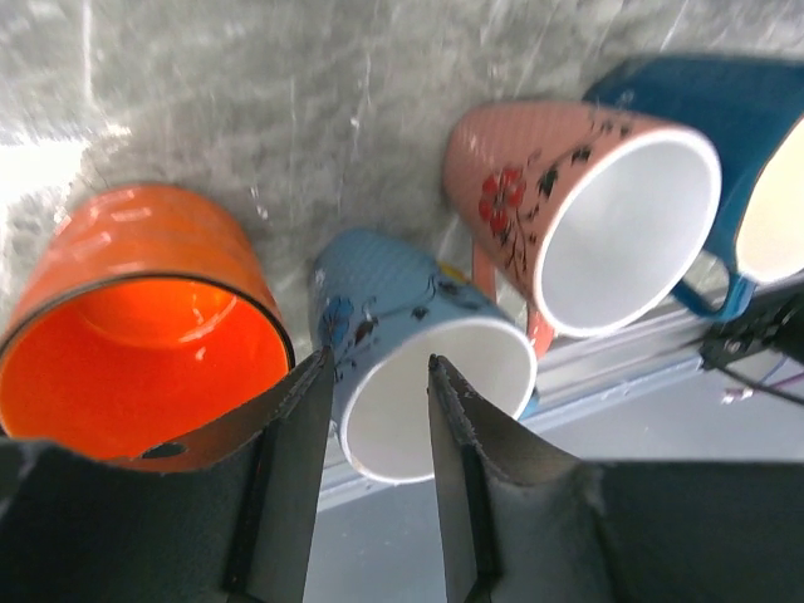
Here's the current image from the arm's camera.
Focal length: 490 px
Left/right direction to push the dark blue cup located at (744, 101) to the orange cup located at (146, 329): left.
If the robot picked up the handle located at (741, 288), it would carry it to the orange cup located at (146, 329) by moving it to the left in the frame.
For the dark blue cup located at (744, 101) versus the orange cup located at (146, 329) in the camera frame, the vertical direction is up.
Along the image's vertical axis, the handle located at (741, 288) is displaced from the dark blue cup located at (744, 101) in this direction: down.
